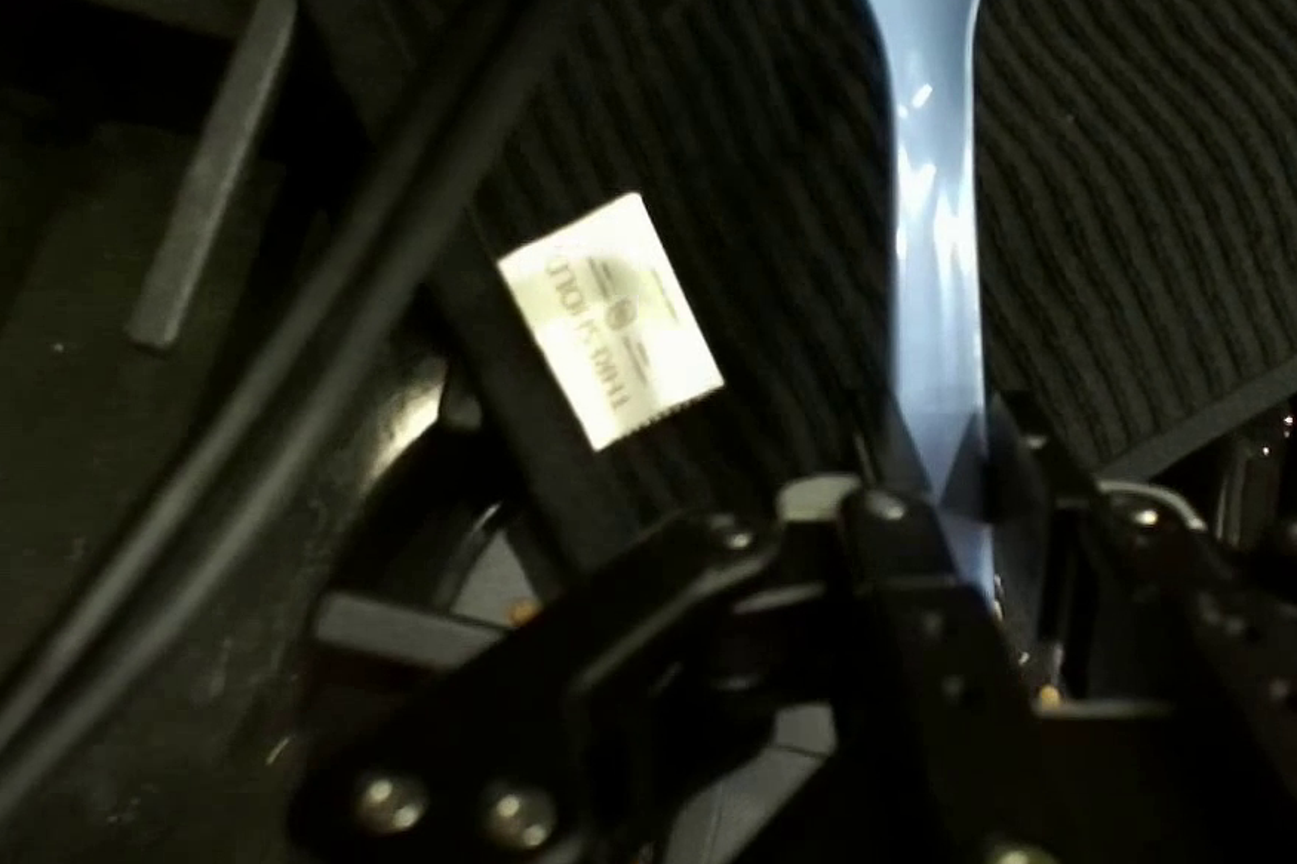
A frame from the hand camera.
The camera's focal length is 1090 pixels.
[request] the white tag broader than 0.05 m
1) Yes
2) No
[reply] 2
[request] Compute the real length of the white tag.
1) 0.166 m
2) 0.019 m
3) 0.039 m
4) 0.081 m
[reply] 3
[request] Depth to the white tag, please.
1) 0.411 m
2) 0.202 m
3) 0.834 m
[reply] 2
